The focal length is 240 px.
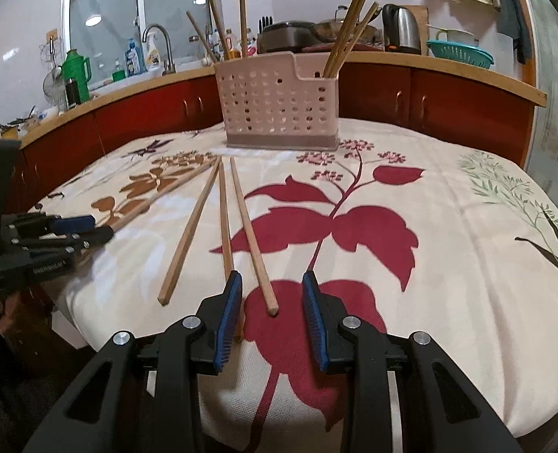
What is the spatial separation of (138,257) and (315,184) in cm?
18.8

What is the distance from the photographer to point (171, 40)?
3.685 feet

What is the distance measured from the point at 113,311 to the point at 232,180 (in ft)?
0.637

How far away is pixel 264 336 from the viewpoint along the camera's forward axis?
11.6 cm

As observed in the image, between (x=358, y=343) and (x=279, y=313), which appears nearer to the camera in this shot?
(x=358, y=343)

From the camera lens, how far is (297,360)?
0.338 feet

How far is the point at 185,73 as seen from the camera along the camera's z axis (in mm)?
743

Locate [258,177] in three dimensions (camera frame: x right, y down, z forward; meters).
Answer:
(-0.024, -0.057, 0.271)

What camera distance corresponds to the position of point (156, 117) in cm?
76.2

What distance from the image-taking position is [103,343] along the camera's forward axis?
0.350 ft

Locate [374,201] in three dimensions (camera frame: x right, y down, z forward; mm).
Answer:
(91, -24, 211)

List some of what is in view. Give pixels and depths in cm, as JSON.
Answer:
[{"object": "holder", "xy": [278, 107], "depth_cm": 30.4}, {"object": "cluttered counter", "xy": [444, 64], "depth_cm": 39.0}]

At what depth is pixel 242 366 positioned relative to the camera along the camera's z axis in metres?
0.102

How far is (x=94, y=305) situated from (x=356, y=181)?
27.6 cm

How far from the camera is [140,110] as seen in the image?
0.707 m

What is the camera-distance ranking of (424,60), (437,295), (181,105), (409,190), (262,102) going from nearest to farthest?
(437,295) < (409,190) < (262,102) < (424,60) < (181,105)

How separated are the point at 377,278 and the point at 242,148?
0.994ft

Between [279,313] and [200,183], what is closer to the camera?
[279,313]
